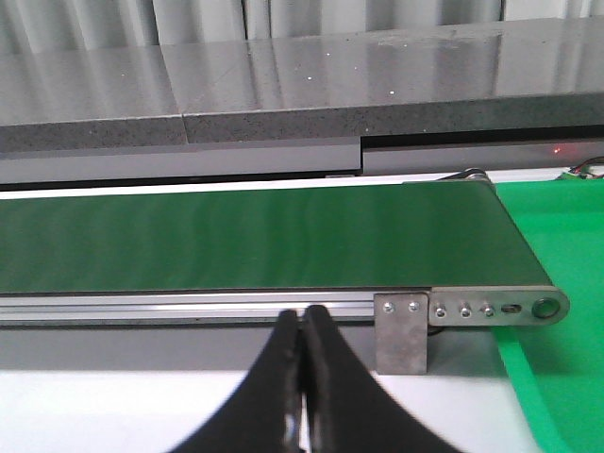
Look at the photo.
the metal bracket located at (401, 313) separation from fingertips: 19.6 cm
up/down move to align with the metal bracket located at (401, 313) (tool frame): 9.3 cm down
